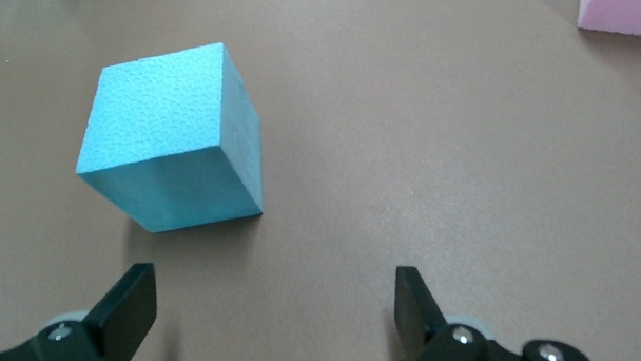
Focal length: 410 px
(1) What lateral offset separates the block near [171, 148] from the gripper's fingertips?
1. right: 4.2 centimetres 2. left: 4.2 centimetres
Solution: 2
(2) How far above or below the gripper's pointing line does the block near [171, 148] sit in the in-hand camera?
1. up: 5.1 centimetres 2. down: 5.1 centimetres
Solution: 1
